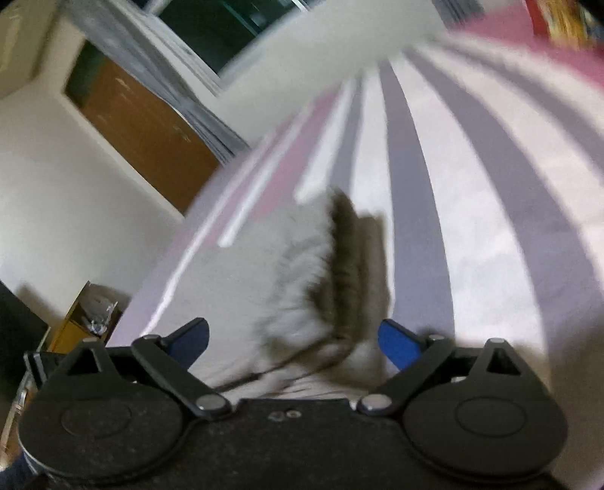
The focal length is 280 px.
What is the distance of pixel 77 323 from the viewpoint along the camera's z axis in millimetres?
1432

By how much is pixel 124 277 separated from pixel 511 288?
254.9 cm

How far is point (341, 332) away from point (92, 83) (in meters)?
2.922

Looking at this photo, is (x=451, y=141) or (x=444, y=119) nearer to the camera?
(x=451, y=141)

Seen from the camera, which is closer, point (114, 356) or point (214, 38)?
point (114, 356)

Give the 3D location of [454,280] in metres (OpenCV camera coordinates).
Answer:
(0.106, 0.014, 0.168)

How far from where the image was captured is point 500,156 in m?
0.201

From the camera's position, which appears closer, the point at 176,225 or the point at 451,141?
the point at 451,141

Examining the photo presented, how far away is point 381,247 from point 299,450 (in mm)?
214

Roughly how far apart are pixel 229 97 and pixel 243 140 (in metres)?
0.359

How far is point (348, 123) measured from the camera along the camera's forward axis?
1.759 feet

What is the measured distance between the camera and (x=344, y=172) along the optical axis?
0.387m

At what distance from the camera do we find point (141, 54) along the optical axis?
1.396 meters

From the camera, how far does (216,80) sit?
1690 millimetres

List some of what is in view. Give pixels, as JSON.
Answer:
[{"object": "gathered waistband", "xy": [305, 270]}]

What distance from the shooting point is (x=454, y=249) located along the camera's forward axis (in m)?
0.184

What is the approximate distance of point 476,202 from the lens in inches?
7.63

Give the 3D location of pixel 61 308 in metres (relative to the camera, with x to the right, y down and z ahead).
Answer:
(-1.798, 0.383, 1.576)
